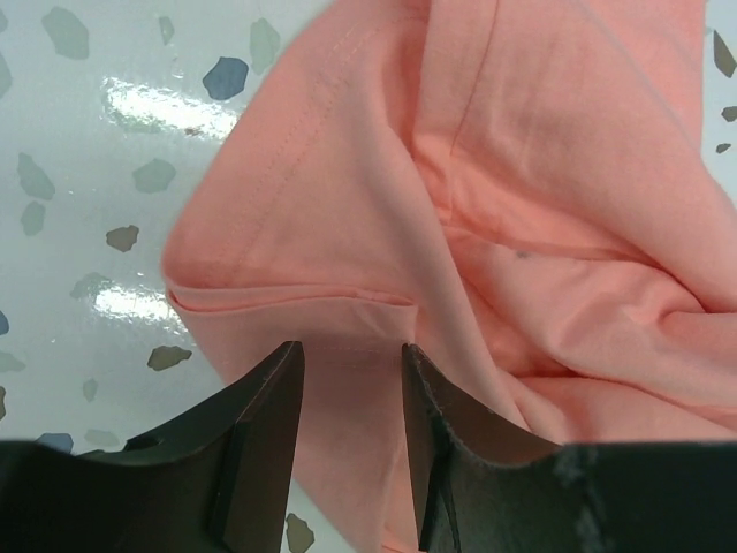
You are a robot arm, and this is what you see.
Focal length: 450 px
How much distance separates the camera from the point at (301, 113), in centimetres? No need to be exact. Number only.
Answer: 15
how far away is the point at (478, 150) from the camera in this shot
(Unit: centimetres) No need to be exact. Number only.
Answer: 14
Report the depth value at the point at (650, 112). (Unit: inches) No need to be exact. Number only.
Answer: 5
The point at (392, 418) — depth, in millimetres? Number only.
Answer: 166
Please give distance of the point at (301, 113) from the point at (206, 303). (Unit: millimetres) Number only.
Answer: 70
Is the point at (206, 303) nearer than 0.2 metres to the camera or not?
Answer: Yes.
